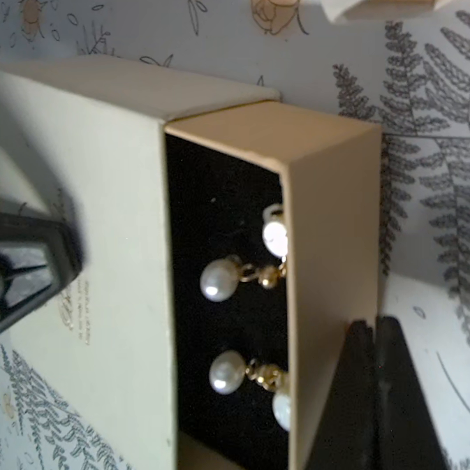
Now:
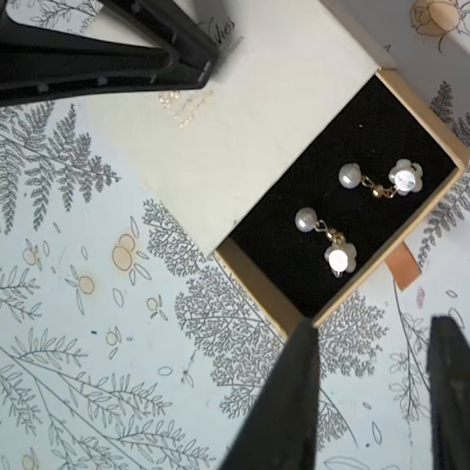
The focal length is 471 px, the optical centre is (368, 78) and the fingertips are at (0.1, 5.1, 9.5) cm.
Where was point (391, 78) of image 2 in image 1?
[207, 121]
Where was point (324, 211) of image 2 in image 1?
[248, 345]
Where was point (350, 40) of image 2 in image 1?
[131, 115]
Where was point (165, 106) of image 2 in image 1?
[69, 324]
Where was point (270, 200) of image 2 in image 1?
[192, 372]
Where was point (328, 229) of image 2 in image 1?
[259, 369]
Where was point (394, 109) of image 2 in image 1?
[209, 157]
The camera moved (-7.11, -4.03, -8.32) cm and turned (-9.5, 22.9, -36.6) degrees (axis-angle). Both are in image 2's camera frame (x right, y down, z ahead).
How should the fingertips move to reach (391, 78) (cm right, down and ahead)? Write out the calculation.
In image 1: (207, 121)
Lens distortion: small
With the camera's turn undone = (207, 121) rotated by (9.5, -22.9, 36.6) degrees = (-7, -157)
Parallax in x = -7 − 391 = -398 px
Pixels from centre = -7 − 368 = -375 px
Depth = (focal length × move right − pixels from centre × move ahead) ÷ parallax = (471 × (-7.11) − (-375) × (-8.32)) ÷ (-398) = (-3348.81 − 3120) ÷ (-398) = -6468.81 ÷ (-398) = 16.3 cm
Right of the camera = (x − centre x) × depth ÷ focal length = (391 − 368) × 16.3 ÷ 471 = 0.8 cm
Down from the camera = (y − centre y) × depth ÷ focal length = (78 − 78) × 16.3 ÷ 471 = 0.0 cm
From the fingertips = (right, down, depth) − fingertips = (0.8, 0.0, 16.3) − (0.1, 5.1, 9.5) = (0.7, -5.1, 6.8) cm
Between the fingers? no
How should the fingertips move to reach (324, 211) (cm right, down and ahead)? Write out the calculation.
In image 1: (248, 345)
Lens distortion: small
With the camera's turn undone = (248, 345) rotated by (9.5, -22.9, 36.6) degrees = (-114, 100)
Parallax in x = -114 − 324 = -438 px
Pixels from centre = -114 − 368 = -482 px
Depth = (focal length × move right − pixels from centre × move ahead) ÷ parallax = (471 × (-7.11) − (-482) × (-8.32)) ÷ (-438) = (-3348.81 − 4010.24) ÷ (-438) = -7359.05 ÷ (-438) = 16.8 cm
Right of the camera ≈ -1.6 cm
Down from the camera ≈ 4.5 cm
From the fingertips = (right, down, depth) − fingertips = (-1.6, 4.5, 16.8) − (0.1, 5.1, 9.5) = (-1.7, -0.6, 7.3) cm
Between the fingers? no
